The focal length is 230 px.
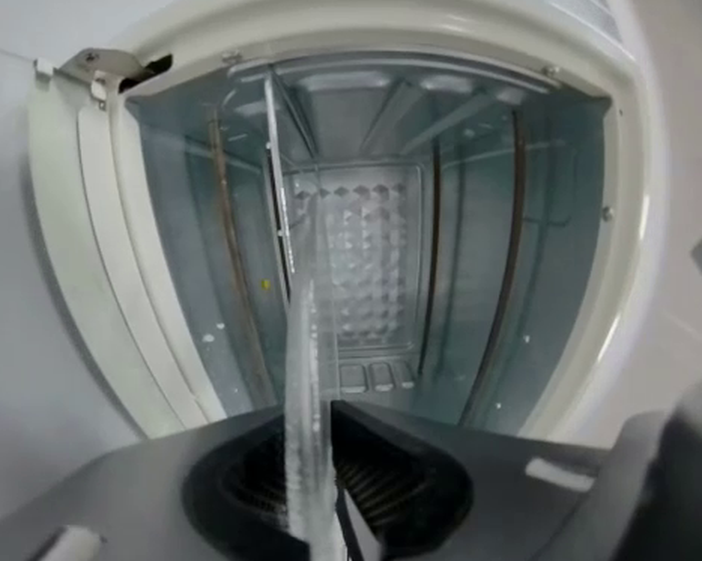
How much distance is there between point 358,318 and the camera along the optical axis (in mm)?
356

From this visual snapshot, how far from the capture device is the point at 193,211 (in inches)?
4.66

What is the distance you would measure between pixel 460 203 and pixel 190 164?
0.24 meters

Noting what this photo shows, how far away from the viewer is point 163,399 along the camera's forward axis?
2.73 inches

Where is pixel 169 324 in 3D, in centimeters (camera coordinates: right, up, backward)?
(-7.9, -1.9, -7.8)

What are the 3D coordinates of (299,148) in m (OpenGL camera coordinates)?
(-0.043, 0.122, -0.187)

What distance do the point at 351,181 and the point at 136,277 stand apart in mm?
269

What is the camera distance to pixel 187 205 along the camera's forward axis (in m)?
0.11

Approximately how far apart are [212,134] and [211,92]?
38mm

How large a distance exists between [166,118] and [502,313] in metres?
0.24

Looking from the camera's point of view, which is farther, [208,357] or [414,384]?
[414,384]

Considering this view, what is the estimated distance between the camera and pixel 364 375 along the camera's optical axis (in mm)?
330

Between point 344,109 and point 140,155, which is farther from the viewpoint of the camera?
point 344,109

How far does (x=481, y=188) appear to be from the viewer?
18.2 centimetres

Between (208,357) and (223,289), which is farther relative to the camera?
(223,289)

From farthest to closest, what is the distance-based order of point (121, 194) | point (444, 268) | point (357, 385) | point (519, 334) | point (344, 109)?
point (357, 385) → point (444, 268) → point (519, 334) → point (344, 109) → point (121, 194)

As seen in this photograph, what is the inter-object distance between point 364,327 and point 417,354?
94 mm

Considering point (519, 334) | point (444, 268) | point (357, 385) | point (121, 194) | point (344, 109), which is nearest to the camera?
point (121, 194)

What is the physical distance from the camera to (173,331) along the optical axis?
3.15 inches

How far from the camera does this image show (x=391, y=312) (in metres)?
0.36

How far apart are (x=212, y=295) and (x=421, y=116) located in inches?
7.18

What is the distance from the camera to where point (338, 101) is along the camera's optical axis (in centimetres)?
9.9

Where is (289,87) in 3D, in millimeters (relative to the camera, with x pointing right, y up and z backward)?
(-23, 84, -79)
